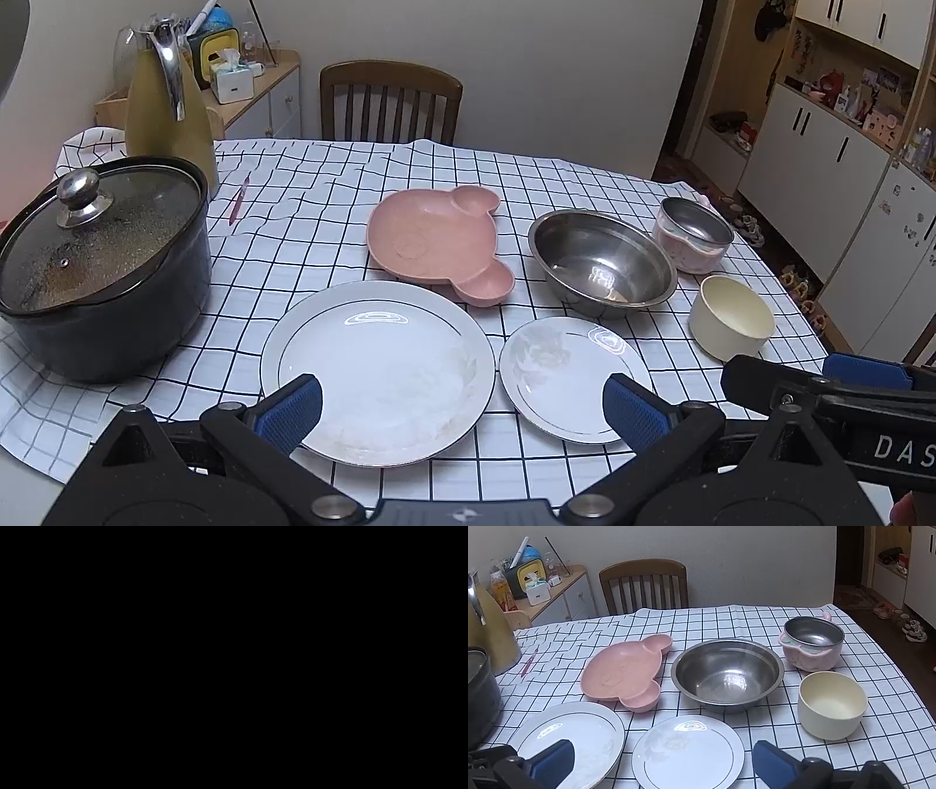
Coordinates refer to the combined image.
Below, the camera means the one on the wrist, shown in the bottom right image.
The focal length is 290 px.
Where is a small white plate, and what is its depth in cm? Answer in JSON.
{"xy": [690, 757], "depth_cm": 38.8}
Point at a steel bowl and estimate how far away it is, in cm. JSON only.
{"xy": [727, 675], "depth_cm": 53.0}
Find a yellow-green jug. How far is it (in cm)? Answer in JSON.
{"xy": [485, 629], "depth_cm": 60.3}
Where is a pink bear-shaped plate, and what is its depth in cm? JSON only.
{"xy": [624, 671], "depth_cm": 58.9}
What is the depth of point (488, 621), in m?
0.60
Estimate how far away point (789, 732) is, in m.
0.40
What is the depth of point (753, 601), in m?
1.38
